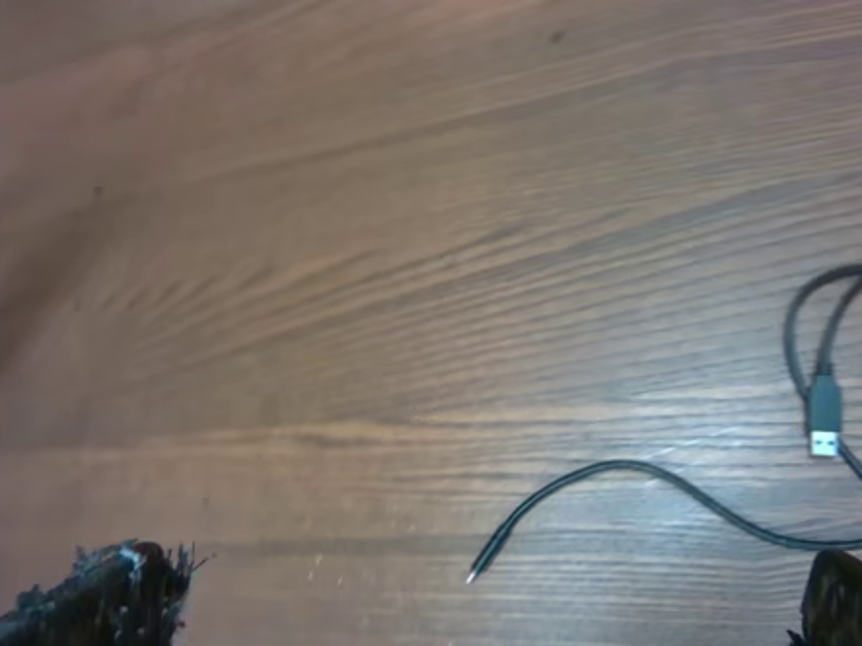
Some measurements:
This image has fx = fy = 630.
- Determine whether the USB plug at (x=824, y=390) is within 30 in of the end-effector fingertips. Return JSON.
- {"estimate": true}
